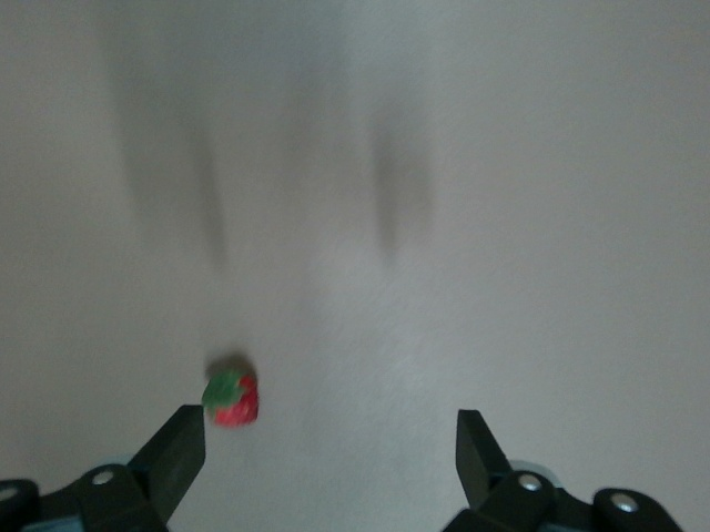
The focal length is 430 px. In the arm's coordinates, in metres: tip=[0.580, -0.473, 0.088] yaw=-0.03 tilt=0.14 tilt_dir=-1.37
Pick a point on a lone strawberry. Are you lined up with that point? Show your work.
Lone strawberry: at (232, 396)
Where the gripper would land: (335, 342)
Error right in the image ≈ -0.058 m
Error up in the image ≈ -0.024 m
Image right, in the arm's axes = (cos(yaw), sin(yaw)) = (cos(-0.03), sin(-0.03)) = (1.000, -0.030)
Image up, in the arm's axes = (-sin(yaw), cos(yaw)) = (0.030, 1.000)
Move = error right * image right + error up * image up = -0.058 * (1.000, -0.030) + (-0.024) * (0.030, 1.000) = (-0.059, -0.022) m
Target = tip + move = (0.580, -0.473) + (-0.059, -0.022) = (0.521, -0.495) m
Distance to move = sqrt((-0.059)^2 + (-0.022)^2) = 0.063 m
Lined up (within 0.02 m)? 0.063 >= 0.02, so no
